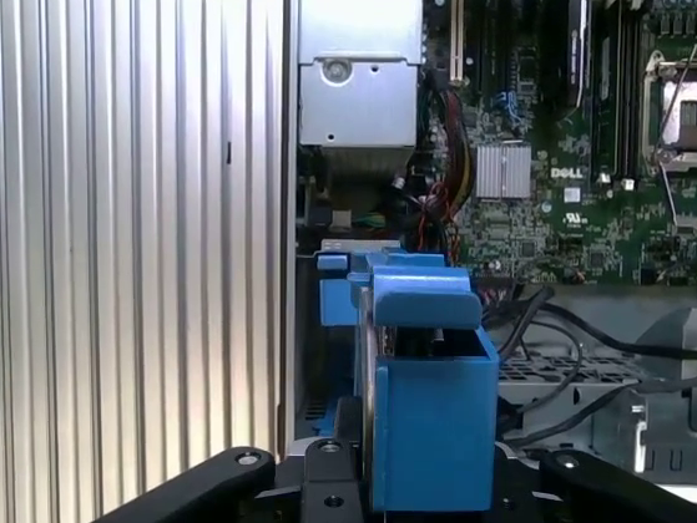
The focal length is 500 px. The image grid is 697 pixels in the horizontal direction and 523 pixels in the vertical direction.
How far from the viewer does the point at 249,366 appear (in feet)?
1.40

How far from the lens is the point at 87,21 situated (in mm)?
422

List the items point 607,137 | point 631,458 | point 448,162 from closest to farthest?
point 631,458, point 448,162, point 607,137

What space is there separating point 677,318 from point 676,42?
0.757 feet

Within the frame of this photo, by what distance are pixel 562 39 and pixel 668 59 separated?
125 mm

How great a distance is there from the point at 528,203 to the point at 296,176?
215 mm

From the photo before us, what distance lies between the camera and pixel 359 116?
0.26m

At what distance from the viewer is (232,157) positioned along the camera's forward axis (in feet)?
1.40

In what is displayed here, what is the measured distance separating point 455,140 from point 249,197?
186 millimetres

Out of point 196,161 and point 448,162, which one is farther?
point 196,161

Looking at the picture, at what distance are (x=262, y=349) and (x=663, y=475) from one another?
0.31 m

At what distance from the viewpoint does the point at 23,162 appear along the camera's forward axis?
0.42 m

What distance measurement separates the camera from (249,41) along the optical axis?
0.42 m

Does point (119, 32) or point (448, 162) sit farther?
point (119, 32)

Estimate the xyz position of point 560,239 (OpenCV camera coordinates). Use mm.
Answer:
(176, -18, 407)

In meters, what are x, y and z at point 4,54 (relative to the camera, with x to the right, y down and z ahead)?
(-0.294, -0.177, 0.422)

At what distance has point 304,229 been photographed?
29.4 cm

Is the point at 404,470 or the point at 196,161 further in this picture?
the point at 196,161

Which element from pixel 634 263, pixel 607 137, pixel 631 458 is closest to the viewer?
pixel 631 458

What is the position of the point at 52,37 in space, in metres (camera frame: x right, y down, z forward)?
(-0.251, -0.190, 0.420)

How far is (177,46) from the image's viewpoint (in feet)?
1.38

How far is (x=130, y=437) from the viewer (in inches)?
16.60

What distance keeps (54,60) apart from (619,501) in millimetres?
495
